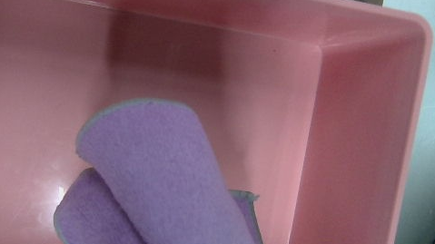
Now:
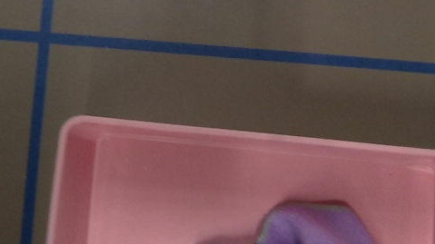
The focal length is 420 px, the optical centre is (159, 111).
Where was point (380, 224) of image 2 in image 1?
[258, 106]
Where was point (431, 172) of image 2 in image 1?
[318, 51]
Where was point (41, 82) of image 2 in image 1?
out of view
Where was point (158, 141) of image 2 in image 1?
out of view
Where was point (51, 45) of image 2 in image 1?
out of view
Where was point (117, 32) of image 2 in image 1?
out of view
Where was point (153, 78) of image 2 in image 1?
out of view
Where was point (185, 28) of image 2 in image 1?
out of view
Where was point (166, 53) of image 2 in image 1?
out of view
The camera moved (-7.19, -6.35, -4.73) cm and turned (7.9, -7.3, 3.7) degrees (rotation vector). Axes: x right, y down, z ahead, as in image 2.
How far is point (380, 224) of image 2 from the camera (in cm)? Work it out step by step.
Match in image 1: (258, 106)
Lens distortion: small
With the camera's turn undone = (258, 106) rotated by (-7.9, 7.3, -3.7) degrees = (319, 157)
Disparity in y = 157 - 224 = -67 px
Pixels from centre = 157 - 111 = 46 px
Depth = (focal length * move down - pixels from centre * move ahead) / disparity = (420 * (-6.35) - 46 * (-4.73)) / (-67) = (-2667 - (-217.58)) / (-67) = -2449.42 / (-67) = 36.6 cm
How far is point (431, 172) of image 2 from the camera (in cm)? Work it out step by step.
Match in image 1: (318, 51)
Lens distortion: small
With the camera's turn undone = (318, 51) rotated by (-7.9, 7.3, -3.7) degrees = (378, 95)
Disparity in y = 95 - 172 = -77 px
Pixels from centre = 95 - 111 = -16 px
Depth = (focal length * move down - pixels from centre * move ahead) / disparity = (420 * (-6.35) - (-16) * (-4.73)) / (-77) = (-2667 - 75.68) / (-77) = -2742.68 / (-77) = 35.6 cm
